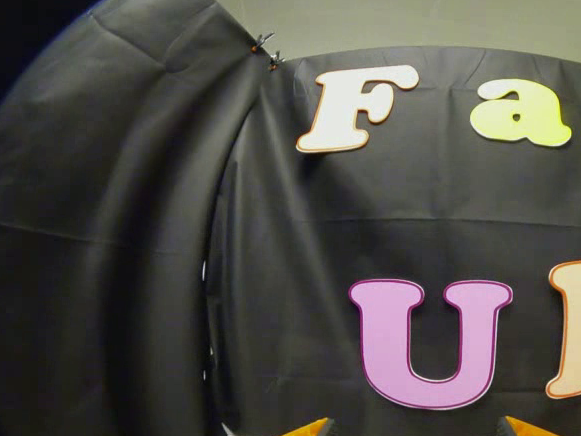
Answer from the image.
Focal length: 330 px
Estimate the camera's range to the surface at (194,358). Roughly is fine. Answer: 53cm
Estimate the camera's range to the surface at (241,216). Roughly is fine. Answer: 67cm
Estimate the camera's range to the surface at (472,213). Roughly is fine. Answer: 53cm
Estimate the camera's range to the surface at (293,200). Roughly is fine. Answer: 71cm
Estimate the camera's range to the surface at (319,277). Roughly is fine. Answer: 63cm
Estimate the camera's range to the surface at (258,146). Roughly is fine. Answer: 78cm
